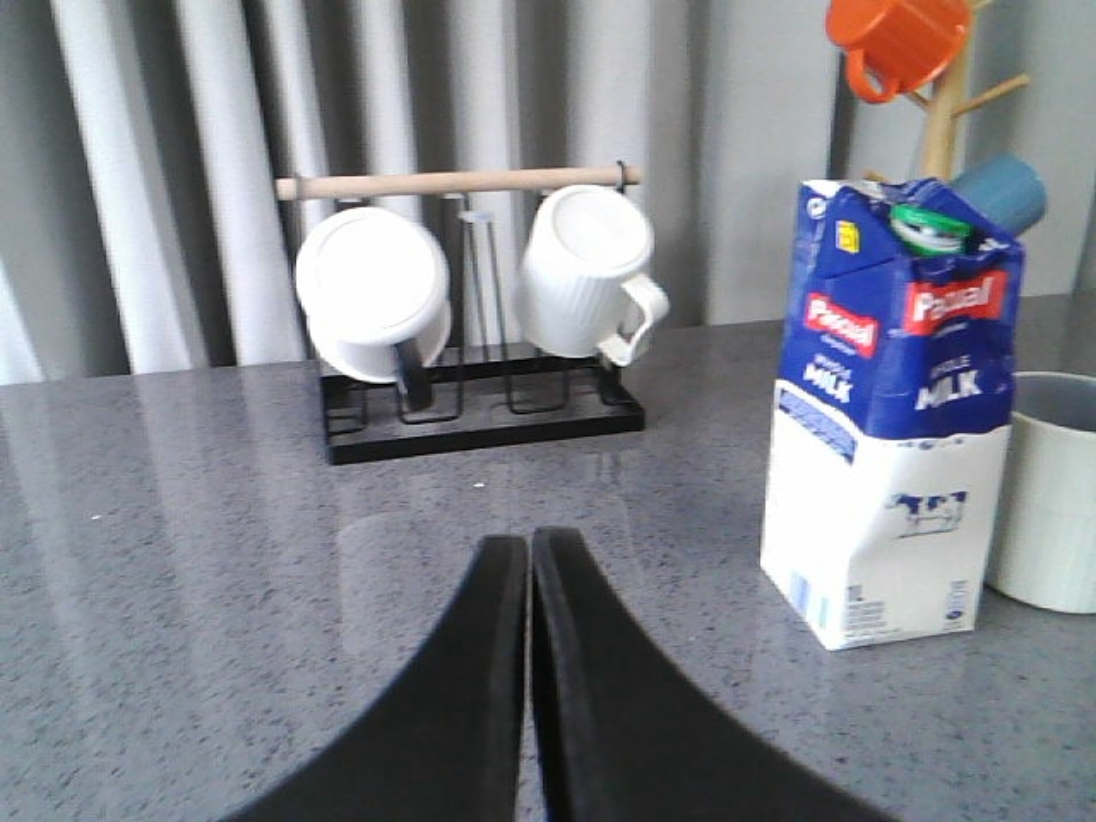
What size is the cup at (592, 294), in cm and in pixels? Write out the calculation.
Physical size ≈ 11.3 cm
Edges: (577, 356), (618, 194)
Apparent size = √((618 − 577)² + (356 − 194)²) = 167 px
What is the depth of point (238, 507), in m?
0.499
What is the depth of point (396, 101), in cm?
65.1
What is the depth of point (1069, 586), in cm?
39.4
